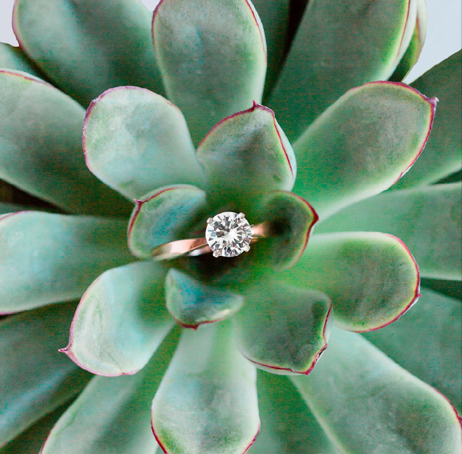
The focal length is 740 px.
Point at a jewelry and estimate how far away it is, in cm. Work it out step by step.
Location: (216, 238)
Opposite edges: (151, 255), (268, 225)
Apparent span = √((268 − 151)² + (255 − 225)²) = 121 px
Physical span ≈ 1.9 cm
Depth = focal length × physical span ÷ apparent span = 740 × 1.9 ÷ 121 = 11.6 cm
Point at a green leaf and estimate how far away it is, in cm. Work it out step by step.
Location: (362, 145)
Opposite edges: (302, 195), (422, 95)
Apparent span = √((422 − 302)² + (195 − 95)²) = 156 px
Physical span ≈ 2.2 cm
Depth = focal length × physical span ÷ apparent span = 740 × 2.2 ÷ 156 = 10.4 cm
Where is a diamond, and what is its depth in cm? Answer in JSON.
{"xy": [228, 234], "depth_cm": 11.1}
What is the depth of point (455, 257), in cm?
11.1
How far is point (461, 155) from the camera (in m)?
0.114
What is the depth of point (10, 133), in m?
0.108
